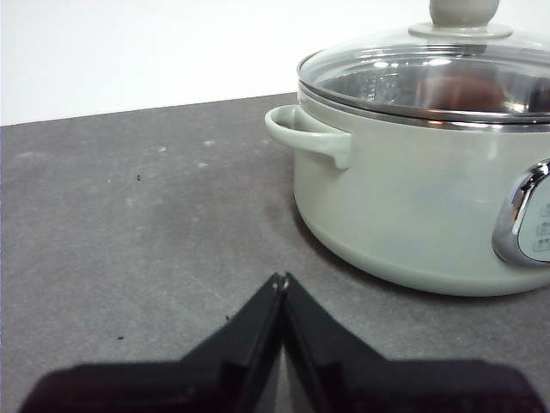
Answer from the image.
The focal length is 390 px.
How long would a straight line from the pot near x=413, y=206 to the surface at x=400, y=284 be? Answer in a sentence. -> They're about 7.0 centimeters apart.
Is the pot near x=413, y=206 out past 40 centimeters from the camera? -> no
what's the real distance the surface at x=399, y=183 to the surface at x=515, y=397
Tell me briefly. -> About 18.8 centimeters.
